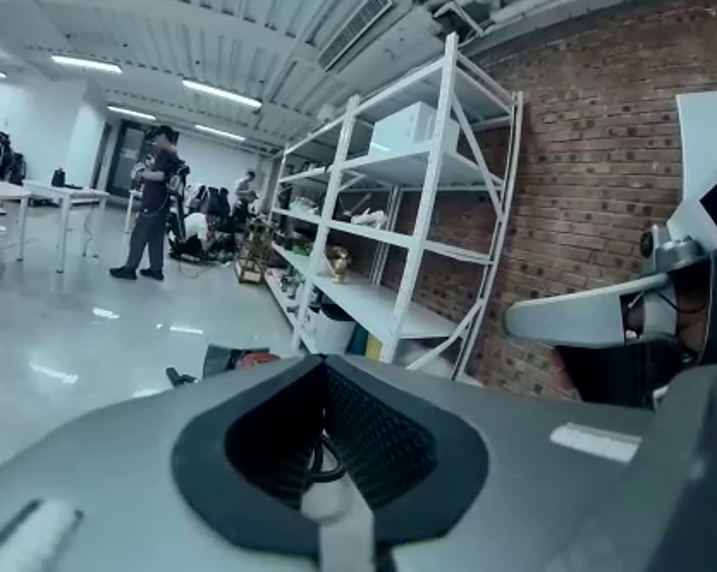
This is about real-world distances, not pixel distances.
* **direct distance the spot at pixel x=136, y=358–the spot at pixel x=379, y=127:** 198cm
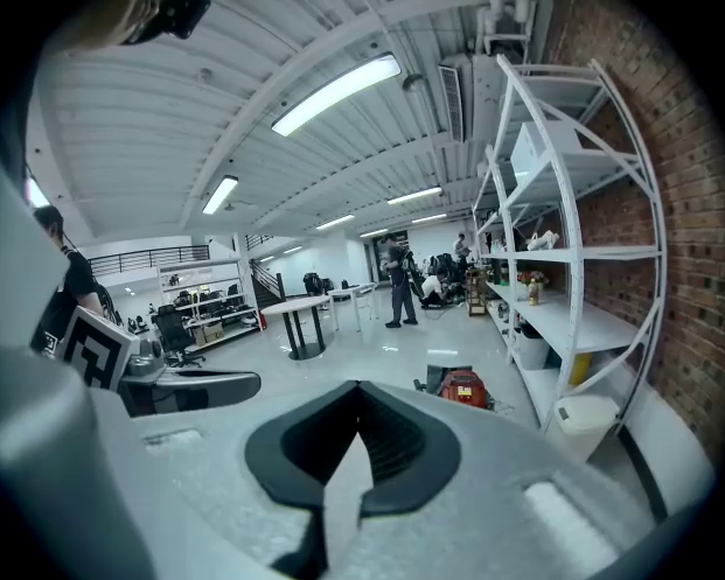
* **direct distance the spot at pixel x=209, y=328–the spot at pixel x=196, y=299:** 82cm
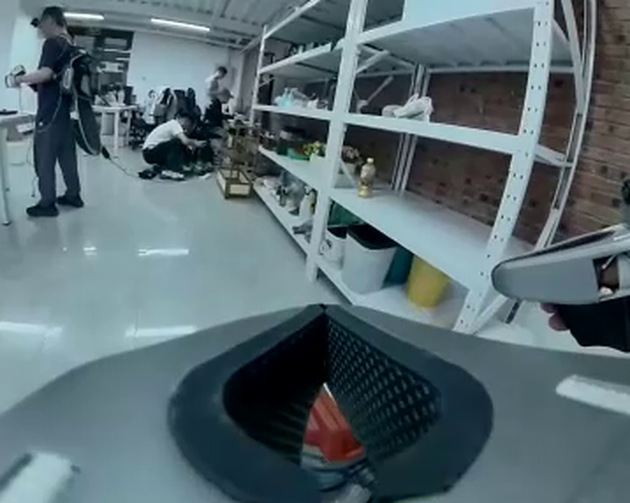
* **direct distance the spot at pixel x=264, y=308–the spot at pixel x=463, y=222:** 109cm
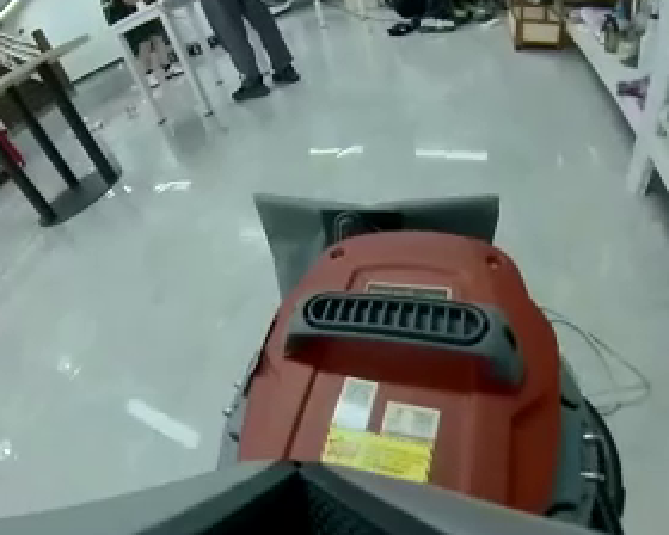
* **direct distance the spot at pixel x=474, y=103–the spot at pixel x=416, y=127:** 32cm
